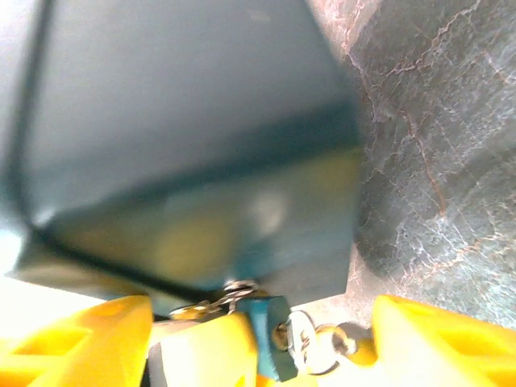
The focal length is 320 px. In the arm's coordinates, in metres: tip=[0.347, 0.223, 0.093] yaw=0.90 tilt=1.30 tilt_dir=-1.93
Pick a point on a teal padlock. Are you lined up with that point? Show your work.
Teal padlock: pixel (266, 349)
Where the gripper would land if it went straight down: (475, 248)
Gap right in the picture ≈ 0.007 m (measured in the arm's xy plane; from this camera angle, the point appears left of the landing spot)
Gap up in the picture ≈ -0.012 m
Picture right, in the arm's axes = (cos(yaw), sin(yaw)) = (cos(0.90), sin(0.90)) = (0.622, 0.783)
Picture up, in the arm's axes = (-sin(yaw), cos(yaw)) = (-0.783, 0.622)
Move = gap right × picture right + gap up × picture up = 0.007 × (0.622, 0.783) + (-0.012) × (-0.783, 0.622) = (0.014, -0.002) m
New position = tip + move = (0.347, 0.223) + (0.014, -0.002) = (0.361, 0.221) m
Distance to move = √(0.014² + (-0.002)²) = 0.014 m
Lined up (within 0.02 m)? 0.014 < 0.02, so yes
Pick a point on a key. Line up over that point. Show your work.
Key: pixel (300, 339)
Where the gripper would land if it went straight down: (475, 248)
Gap right in the picture ≈ 0.006 m (measured in the arm's xy plane; from this camera angle, the point appears left of the landing spot)
Gap up in the picture ≈ -0.013 m
Picture right, in the arm's axes = (cos(yaw), sin(yaw)) = (cos(0.90), sin(0.90)) = (0.622, 0.783)
Picture up, in the arm's axes = (-sin(yaw), cos(yaw)) = (-0.783, 0.622)
Move = gap right × picture right + gap up × picture up = 0.006 × (0.622, 0.783) + (-0.013) × (-0.783, 0.622) = (0.014, -0.003) m
New position = tip + move = (0.347, 0.223) + (0.014, -0.003) = (0.361, 0.220) m
Distance to move = √(0.014² + (-0.003)²) = 0.014 m
Lined up before moving (within 0.02 m)? 0.014 < 0.02, so yes
